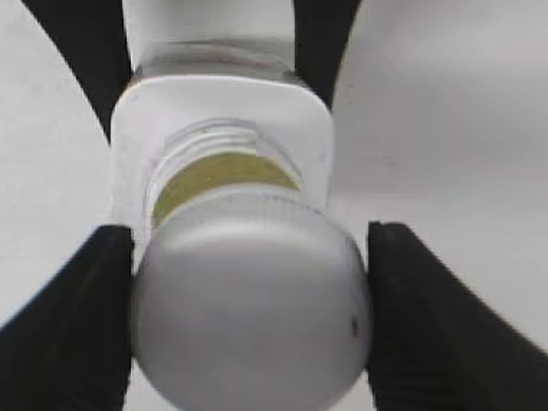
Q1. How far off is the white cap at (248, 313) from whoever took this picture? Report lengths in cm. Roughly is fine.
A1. 11 cm.

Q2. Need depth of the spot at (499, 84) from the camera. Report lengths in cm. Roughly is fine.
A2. 28 cm.

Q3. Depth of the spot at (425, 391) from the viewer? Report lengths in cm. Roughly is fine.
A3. 9 cm.

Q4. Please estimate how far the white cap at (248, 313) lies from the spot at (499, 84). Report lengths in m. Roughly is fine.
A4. 0.20 m.

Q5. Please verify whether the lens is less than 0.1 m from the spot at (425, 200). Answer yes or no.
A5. No.

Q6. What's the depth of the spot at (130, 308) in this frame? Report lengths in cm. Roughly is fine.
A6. 11 cm.

